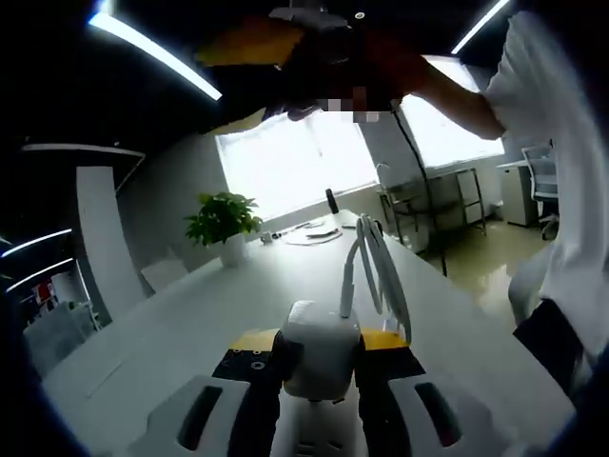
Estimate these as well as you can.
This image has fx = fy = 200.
Input: the depth at point (167, 237)? Tell me briefly.
Output: Looks like 2.38 m.
Input: how far away is the white charger cube at (322, 341) from the potted plant at (224, 221)
Tell me briefly.
Output: Around 0.81 m, point to point.
Input: Say the depth of the white charger cube at (322, 341). Answer in a sentence.
Output: It's 0.08 m away.
Input: i need the depth for the potted plant at (224, 221)
Tell me briefly.
Output: 0.78 m, roughly.
Input: Which lies at the greater depth: point (339, 137) or point (204, 296)? Tell me briefly.
Output: Point (339, 137), I'd say.
